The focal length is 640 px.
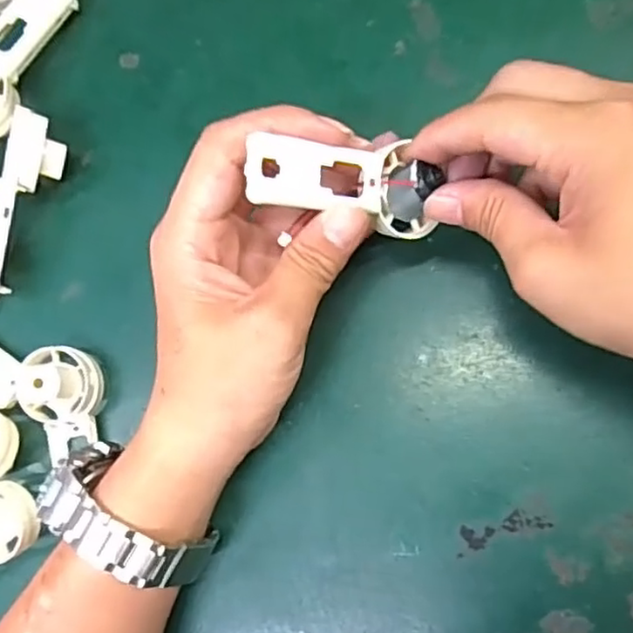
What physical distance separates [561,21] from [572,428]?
0.643ft

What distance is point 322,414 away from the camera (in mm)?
321

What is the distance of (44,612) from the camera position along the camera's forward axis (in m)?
0.27

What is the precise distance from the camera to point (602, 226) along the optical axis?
0.691 feet

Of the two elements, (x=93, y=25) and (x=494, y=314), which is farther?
(x=93, y=25)

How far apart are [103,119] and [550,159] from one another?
255 mm

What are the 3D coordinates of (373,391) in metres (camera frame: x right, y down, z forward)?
(0.030, 0.039, 0.317)

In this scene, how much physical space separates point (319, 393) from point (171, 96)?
176mm

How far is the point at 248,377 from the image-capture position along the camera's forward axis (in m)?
0.25

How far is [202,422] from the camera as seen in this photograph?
259mm

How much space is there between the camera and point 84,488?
0.928 feet

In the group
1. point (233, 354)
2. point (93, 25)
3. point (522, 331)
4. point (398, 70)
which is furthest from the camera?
point (93, 25)

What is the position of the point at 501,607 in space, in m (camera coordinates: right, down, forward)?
(0.090, 0.141, 0.285)

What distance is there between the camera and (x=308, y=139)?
254mm

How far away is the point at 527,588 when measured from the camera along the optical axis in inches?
11.14

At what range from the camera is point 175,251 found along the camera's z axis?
0.26 metres

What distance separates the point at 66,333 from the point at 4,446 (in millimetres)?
66

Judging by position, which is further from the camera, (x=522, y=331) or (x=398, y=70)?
(x=398, y=70)

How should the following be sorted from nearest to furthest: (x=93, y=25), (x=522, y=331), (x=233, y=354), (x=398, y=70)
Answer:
1. (x=233, y=354)
2. (x=522, y=331)
3. (x=398, y=70)
4. (x=93, y=25)

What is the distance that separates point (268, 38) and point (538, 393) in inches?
9.00

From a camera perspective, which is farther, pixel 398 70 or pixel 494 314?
pixel 398 70

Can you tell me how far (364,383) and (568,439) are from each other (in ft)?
0.34

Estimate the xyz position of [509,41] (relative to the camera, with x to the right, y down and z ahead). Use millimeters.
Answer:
(95, -130, 326)
